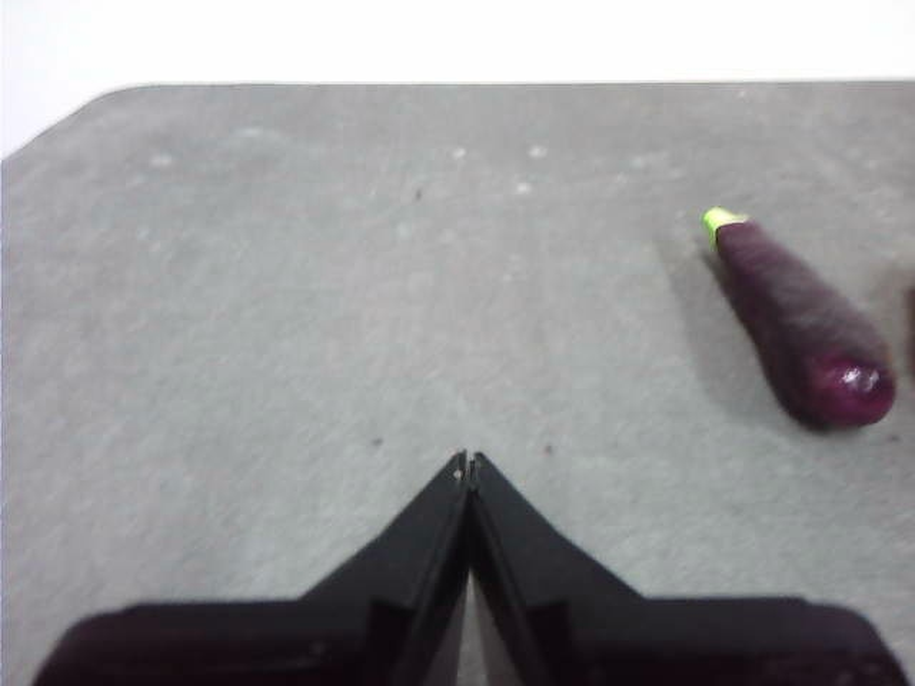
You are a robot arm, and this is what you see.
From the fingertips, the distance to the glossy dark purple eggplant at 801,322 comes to 22.0 centimetres.
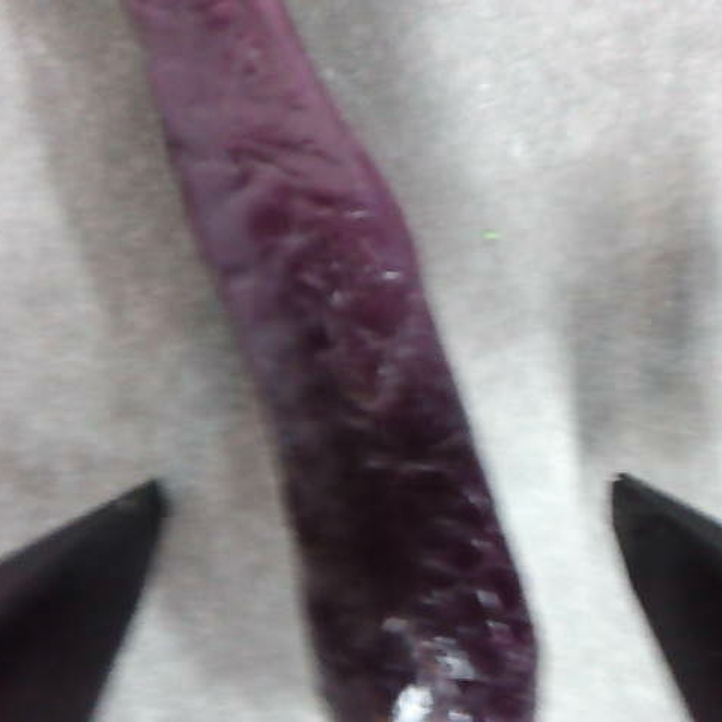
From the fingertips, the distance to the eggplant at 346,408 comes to 3.1 centimetres.
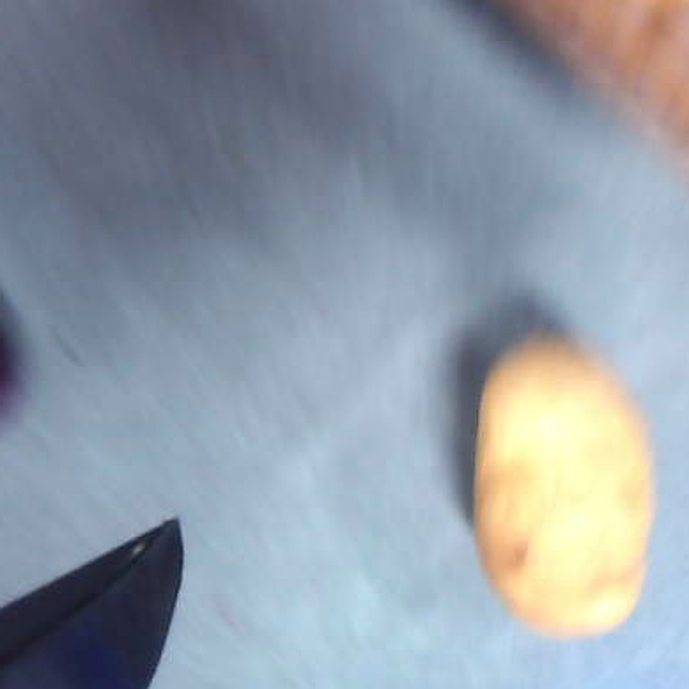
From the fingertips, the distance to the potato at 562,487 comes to 10.9 centimetres.
